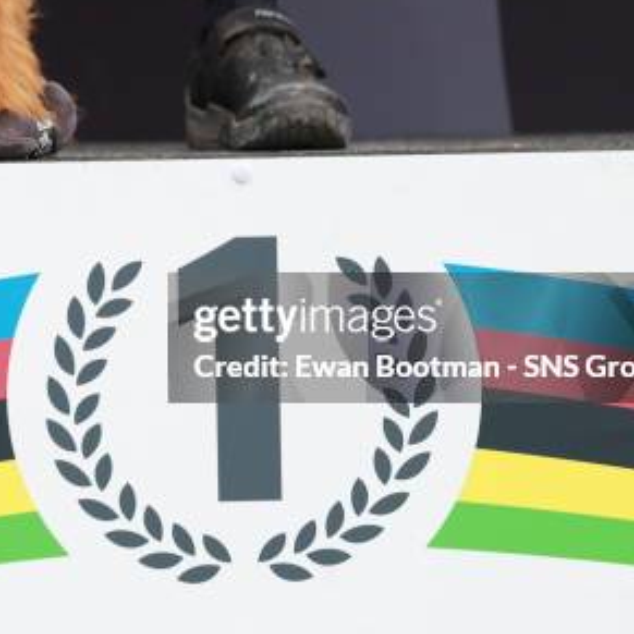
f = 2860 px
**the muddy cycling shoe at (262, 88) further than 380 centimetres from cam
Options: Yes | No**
No

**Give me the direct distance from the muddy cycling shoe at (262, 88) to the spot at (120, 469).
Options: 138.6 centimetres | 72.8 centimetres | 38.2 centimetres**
38.2 centimetres

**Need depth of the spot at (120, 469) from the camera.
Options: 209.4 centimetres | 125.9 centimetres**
209.4 centimetres

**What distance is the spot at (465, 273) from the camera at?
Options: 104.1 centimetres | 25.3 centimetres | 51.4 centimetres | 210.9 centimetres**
210.9 centimetres

